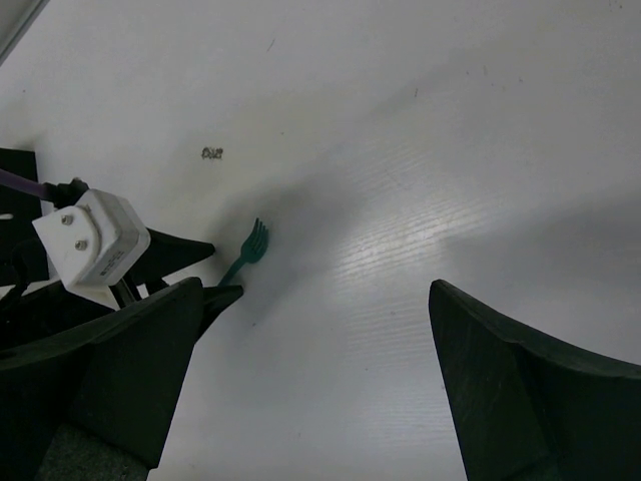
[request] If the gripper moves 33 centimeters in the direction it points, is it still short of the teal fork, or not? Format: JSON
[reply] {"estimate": false}
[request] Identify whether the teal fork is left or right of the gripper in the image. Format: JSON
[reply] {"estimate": "left"}
